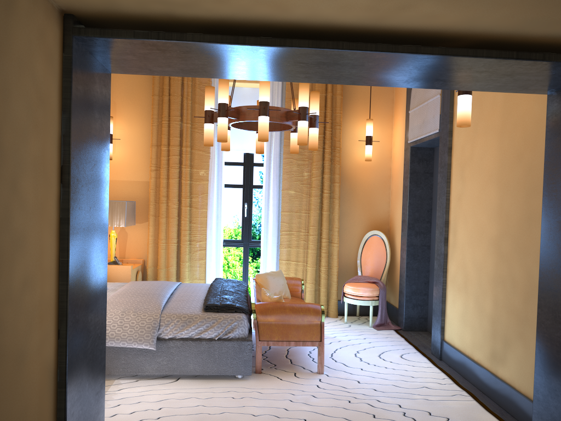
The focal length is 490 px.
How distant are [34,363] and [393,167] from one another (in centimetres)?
530

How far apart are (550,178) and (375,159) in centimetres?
377

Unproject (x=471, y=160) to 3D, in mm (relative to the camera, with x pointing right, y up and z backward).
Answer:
(1644, 513, -4170)

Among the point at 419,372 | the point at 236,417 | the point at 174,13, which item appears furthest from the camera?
the point at 419,372

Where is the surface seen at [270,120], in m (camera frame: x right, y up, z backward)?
(-0.09, 0.86, -4.14)

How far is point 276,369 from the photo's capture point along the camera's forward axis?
420 cm

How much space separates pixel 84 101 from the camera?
7.16 feet

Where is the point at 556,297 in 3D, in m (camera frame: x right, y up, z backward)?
(1.50, -0.42, -2.64)

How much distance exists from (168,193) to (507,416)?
4.37 metres

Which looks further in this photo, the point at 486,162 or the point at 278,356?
the point at 278,356

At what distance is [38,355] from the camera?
1.86 metres

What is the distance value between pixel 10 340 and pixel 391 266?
17.3ft

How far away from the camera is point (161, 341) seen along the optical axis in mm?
3865

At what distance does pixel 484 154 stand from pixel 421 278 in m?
2.12

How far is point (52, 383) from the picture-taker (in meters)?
2.01

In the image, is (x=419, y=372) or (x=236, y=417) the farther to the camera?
(x=419, y=372)

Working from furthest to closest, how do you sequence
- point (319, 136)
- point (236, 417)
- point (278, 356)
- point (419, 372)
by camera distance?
point (319, 136) → point (278, 356) → point (419, 372) → point (236, 417)

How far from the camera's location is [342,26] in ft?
6.78

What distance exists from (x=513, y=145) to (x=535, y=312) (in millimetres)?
1194

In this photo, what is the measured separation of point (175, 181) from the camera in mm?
6039

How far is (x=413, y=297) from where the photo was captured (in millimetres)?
5705

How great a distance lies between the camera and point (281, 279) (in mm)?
5375

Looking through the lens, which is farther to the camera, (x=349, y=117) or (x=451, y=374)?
(x=349, y=117)
